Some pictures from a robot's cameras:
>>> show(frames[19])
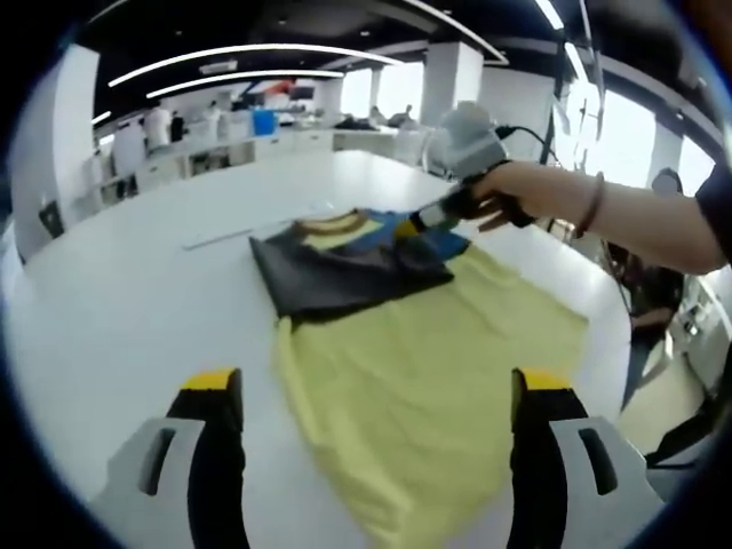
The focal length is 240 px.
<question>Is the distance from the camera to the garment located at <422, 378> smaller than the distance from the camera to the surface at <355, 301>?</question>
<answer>yes</answer>
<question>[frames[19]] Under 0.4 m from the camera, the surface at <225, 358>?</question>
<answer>yes</answer>
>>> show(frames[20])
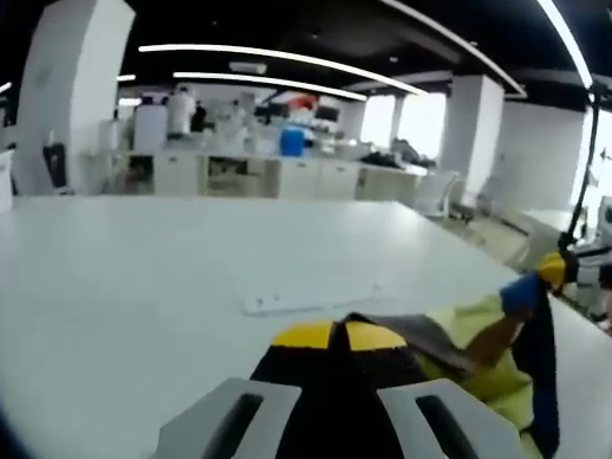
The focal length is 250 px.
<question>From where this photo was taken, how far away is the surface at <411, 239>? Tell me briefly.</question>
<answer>Depth: 0.727 m.</answer>
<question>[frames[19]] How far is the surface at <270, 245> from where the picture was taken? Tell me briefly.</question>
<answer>Roughly 0.326 m from the viewpoint.</answer>
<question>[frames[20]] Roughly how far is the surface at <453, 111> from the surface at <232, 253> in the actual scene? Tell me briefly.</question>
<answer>About 4.628 m, straight-line.</answer>
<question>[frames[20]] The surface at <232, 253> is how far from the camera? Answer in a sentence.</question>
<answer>The depth is 0.538 m.</answer>
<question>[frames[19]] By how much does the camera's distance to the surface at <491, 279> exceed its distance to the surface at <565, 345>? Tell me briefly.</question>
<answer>Just about 0.098 m.</answer>
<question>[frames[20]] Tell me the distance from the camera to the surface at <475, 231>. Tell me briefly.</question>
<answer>Around 3.004 m.</answer>
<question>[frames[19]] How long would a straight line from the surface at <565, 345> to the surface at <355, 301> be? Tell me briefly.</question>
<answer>Approximately 0.264 m.</answer>
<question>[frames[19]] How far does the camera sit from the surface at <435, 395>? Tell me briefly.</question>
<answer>Maybe 0.178 m.</answer>
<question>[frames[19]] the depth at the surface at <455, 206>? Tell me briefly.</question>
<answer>0.230 m.</answer>
